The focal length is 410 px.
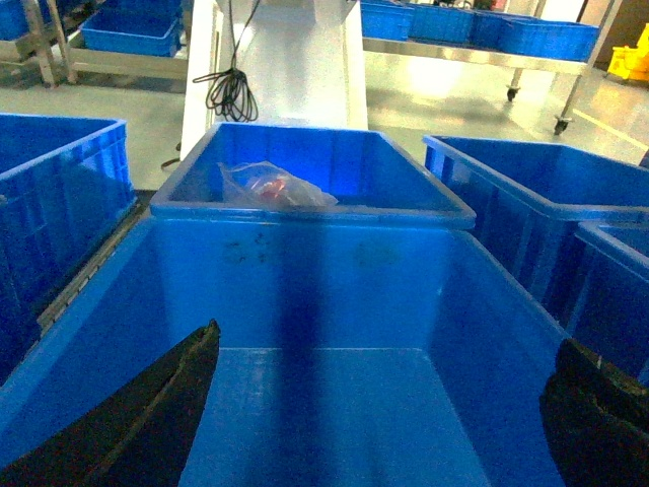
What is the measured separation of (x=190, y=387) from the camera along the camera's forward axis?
0.274 feet

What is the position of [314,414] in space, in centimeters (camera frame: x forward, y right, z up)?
(39.5, -1.7, -15.8)

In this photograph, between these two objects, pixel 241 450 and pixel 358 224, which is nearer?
pixel 241 450

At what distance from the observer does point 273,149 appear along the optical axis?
0.836 metres

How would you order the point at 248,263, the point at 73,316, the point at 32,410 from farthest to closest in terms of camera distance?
1. the point at 248,263
2. the point at 73,316
3. the point at 32,410

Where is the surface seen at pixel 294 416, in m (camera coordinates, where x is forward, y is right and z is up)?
(0.391, -0.037, -0.158)

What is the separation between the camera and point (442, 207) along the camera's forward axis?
0.511 metres

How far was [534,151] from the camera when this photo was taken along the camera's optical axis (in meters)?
0.924

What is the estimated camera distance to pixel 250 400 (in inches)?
15.84

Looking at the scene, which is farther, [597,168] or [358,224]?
[597,168]

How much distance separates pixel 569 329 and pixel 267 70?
87.3 cm

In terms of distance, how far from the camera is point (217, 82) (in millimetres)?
985

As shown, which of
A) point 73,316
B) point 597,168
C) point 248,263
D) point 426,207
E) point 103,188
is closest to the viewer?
point 73,316

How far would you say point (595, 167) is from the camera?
833 mm

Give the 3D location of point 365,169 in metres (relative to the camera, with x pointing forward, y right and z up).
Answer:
(0.876, 0.071, 0.177)

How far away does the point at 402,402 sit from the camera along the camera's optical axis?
1.359 ft

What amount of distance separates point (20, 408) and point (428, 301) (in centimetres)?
37.0

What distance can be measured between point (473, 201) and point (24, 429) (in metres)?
0.642

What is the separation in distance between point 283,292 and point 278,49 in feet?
2.567

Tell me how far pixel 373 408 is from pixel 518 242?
0.306 meters

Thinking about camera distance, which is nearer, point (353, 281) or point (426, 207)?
point (353, 281)

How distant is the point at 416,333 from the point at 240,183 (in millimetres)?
375

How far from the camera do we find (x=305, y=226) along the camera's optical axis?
0.404 meters
